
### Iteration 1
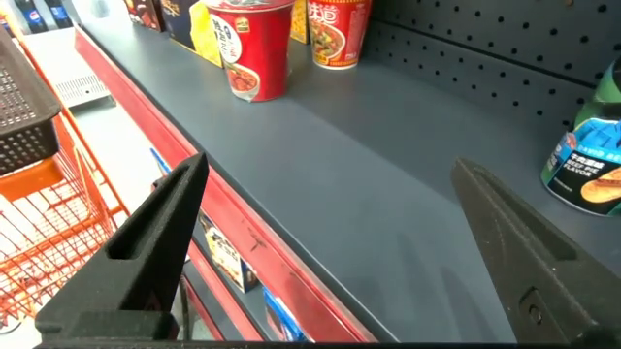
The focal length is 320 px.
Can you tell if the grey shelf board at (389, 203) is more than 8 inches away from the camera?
yes
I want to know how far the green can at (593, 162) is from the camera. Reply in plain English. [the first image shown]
From the lens, the green can at (593, 162) is about 9.3 inches away.

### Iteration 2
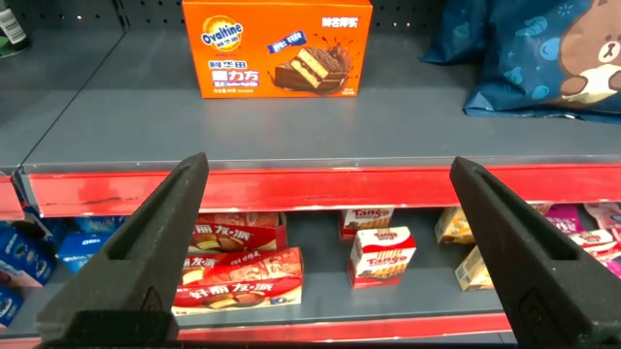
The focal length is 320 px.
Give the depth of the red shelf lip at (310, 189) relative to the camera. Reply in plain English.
Looking through the camera, the red shelf lip at (310, 189) is about 11.3 inches away.
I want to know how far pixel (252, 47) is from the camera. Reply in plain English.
The depth at pixel (252, 47) is 11.8 inches.

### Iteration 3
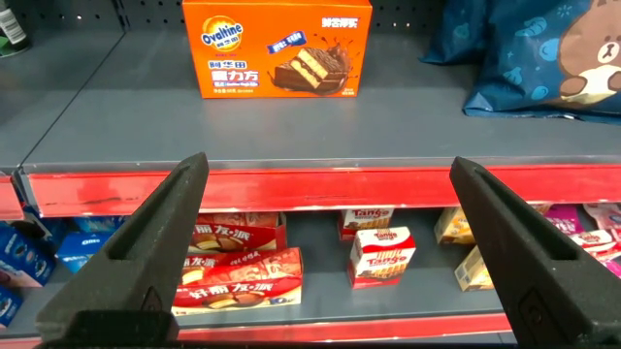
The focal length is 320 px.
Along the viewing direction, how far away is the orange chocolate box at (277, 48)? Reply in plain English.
Along the camera's viewing axis, the orange chocolate box at (277, 48) is 11.9 inches out.
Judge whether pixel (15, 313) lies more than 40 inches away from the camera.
no

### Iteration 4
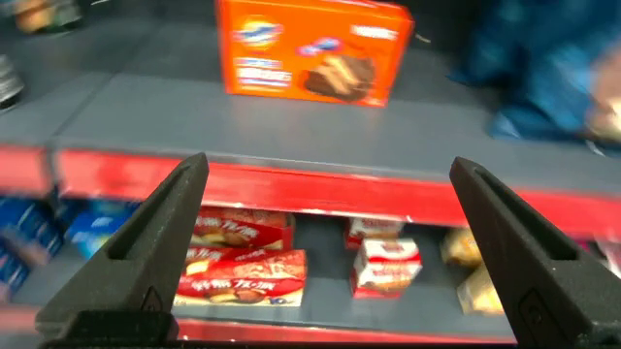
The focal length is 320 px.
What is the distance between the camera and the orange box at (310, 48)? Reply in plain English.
Looking through the camera, the orange box at (310, 48) is about 11.9 inches away.
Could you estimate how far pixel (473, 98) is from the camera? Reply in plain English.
Pixel (473, 98) is at a depth of 15.7 inches.
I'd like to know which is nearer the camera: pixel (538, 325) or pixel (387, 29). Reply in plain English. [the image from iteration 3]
In the comparison between pixel (538, 325) and pixel (387, 29), the closer to the camera is pixel (538, 325).
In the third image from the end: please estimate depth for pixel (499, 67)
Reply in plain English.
In camera coordinates, pixel (499, 67) has a depth of 12.9 inches.
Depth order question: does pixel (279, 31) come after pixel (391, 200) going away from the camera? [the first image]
yes
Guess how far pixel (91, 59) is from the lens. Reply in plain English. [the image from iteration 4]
Relative to the camera, pixel (91, 59) sits at a depth of 14.4 inches.
